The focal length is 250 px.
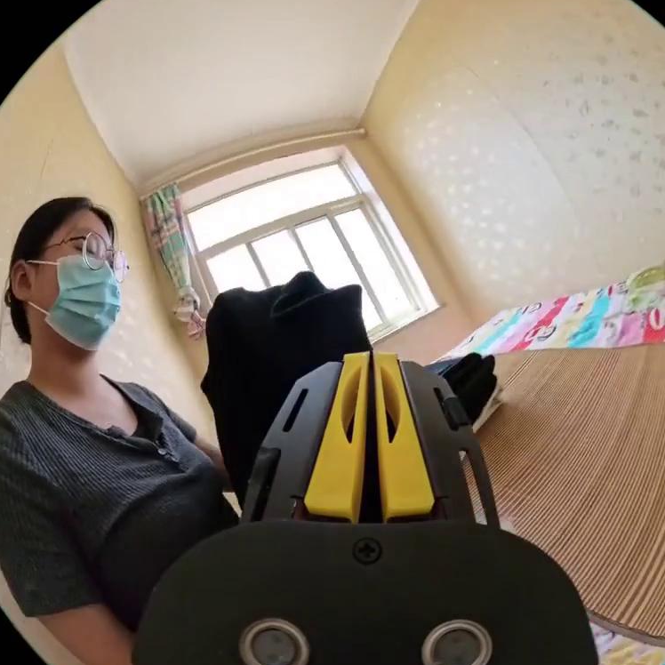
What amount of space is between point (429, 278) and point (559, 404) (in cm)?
187.6

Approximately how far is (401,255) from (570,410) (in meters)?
2.156

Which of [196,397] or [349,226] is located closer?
[196,397]

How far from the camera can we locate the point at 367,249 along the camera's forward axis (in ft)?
7.903

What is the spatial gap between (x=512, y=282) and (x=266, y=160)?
8.417 feet

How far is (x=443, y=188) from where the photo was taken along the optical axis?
1804 millimetres

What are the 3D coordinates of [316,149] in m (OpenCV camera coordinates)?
(-0.233, -1.951, 2.293)

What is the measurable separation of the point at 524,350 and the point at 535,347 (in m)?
0.052

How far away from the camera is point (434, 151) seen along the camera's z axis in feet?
5.519

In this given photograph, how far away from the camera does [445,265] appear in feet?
7.189

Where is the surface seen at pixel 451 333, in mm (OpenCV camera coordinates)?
(1064, -4, 2069)

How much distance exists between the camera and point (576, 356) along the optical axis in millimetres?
580

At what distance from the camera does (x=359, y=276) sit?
91.51 inches

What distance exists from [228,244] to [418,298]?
1890mm

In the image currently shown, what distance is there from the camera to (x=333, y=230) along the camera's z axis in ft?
7.847

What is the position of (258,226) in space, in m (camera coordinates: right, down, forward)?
(-0.744, -1.043, 2.308)

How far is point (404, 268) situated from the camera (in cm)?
236.8

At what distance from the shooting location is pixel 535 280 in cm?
135.8

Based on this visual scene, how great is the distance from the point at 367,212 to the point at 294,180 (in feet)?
2.894
